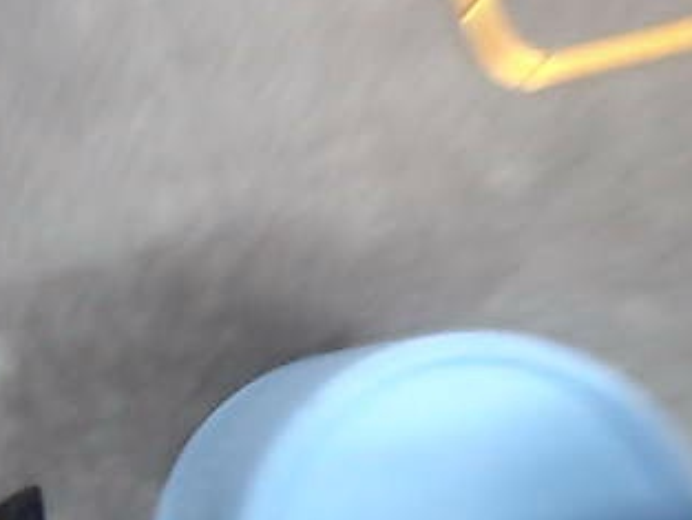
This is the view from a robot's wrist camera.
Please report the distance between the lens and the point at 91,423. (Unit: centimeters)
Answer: 22 cm
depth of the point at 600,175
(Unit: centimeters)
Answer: 25 cm
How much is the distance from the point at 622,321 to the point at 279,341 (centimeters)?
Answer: 8 cm
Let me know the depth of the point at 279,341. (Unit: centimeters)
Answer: 23 cm
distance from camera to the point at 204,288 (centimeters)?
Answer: 23 cm
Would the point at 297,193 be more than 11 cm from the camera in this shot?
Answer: yes
